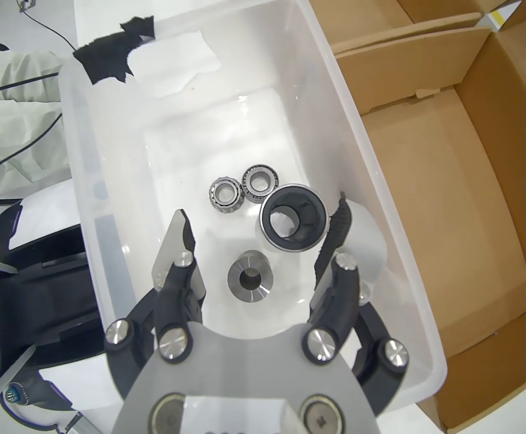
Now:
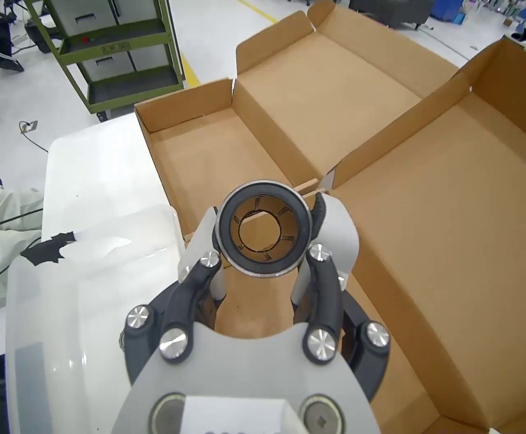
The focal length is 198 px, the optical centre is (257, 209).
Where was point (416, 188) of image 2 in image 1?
out of view
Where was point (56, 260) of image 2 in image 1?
[122, 77]
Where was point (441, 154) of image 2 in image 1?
out of view
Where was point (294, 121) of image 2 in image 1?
out of view
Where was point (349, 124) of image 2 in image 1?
out of view
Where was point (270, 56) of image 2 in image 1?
out of view
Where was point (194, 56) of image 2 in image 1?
out of view
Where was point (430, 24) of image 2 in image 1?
out of view
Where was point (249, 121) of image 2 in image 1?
out of view
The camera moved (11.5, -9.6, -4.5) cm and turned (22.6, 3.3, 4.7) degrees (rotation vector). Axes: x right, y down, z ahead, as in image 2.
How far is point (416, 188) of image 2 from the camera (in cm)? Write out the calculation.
In image 1: out of view, so can't triangulate
Depth: about 21.6 cm
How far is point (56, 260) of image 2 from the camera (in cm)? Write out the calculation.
In image 1: (122, 77)
Lens distortion: too large to triangulate
Depth: about 23.0 cm
